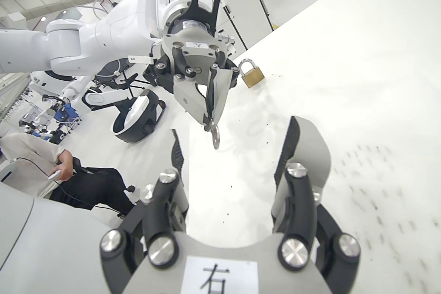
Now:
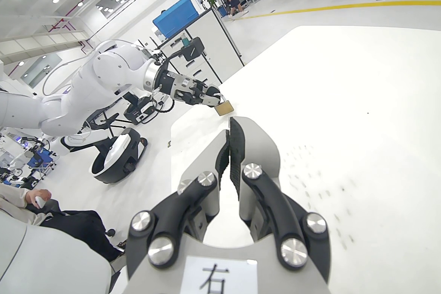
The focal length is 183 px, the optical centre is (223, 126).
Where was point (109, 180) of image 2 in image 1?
[129, 140]
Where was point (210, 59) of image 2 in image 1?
[234, 17]
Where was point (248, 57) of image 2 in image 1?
[278, 16]
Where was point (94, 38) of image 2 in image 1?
out of view
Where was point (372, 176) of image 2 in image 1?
out of view
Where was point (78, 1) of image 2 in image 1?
out of view
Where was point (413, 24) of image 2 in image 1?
out of view
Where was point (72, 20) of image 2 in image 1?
out of view
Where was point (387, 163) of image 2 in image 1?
out of view
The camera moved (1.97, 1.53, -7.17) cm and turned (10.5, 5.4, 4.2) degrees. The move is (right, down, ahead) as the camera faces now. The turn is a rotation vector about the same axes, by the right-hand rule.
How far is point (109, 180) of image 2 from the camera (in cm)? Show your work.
In image 1: (129, 140)
Lens distortion: too large to triangulate
Estimated depth ≈ 232.8 cm
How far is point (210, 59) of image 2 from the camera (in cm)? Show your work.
In image 1: (234, 17)
Lens distortion: small
With the camera's turn undone = (234, 17) rotated by (-10.5, -5.4, -4.2) degrees = (210, 58)
Parallax in y = 58 − 59 = -1 px, too small to triangulate
Estimated depth ≈ 211.7 cm
